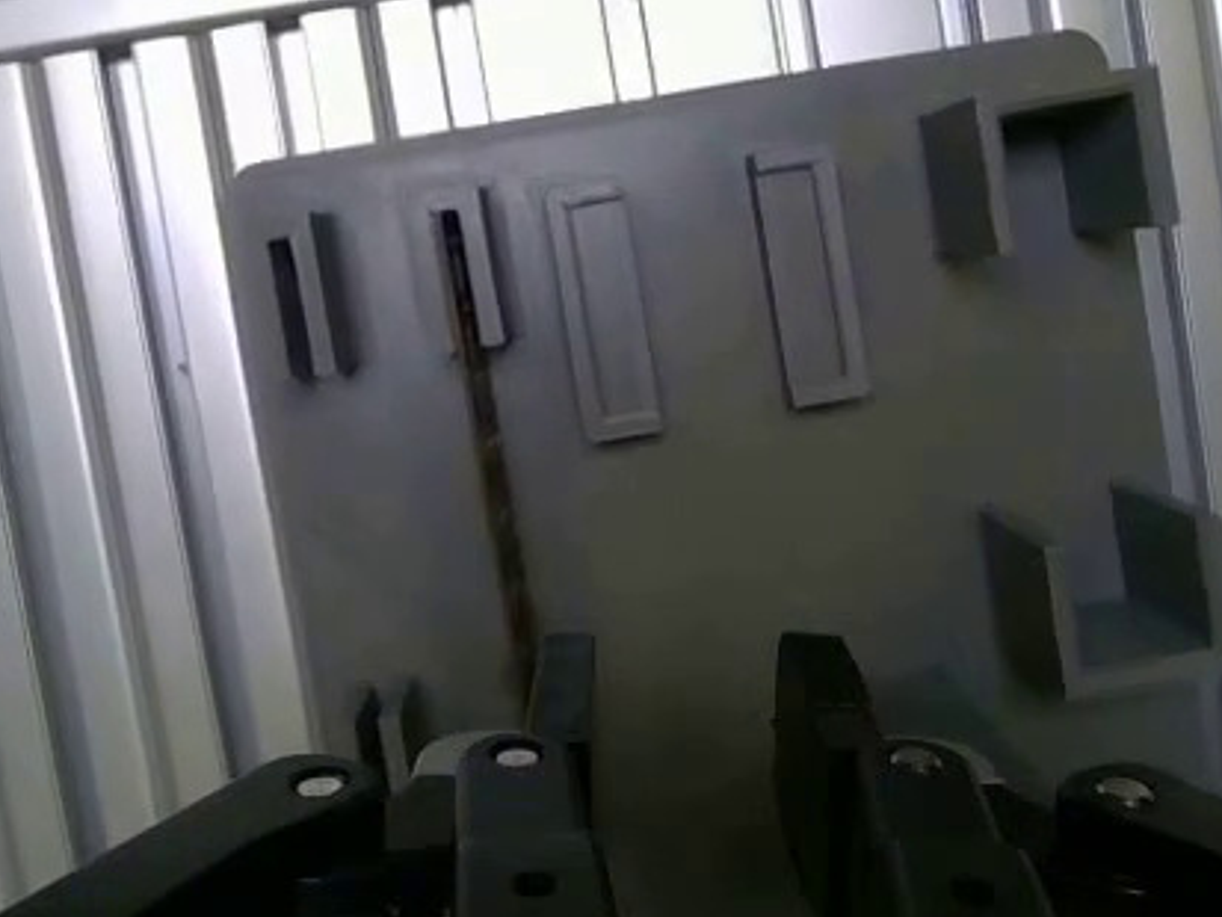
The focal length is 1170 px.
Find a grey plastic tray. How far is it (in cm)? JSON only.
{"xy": [812, 326], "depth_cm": 26.5}
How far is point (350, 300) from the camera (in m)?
0.27
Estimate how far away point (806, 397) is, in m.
0.27
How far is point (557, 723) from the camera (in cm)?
12.5
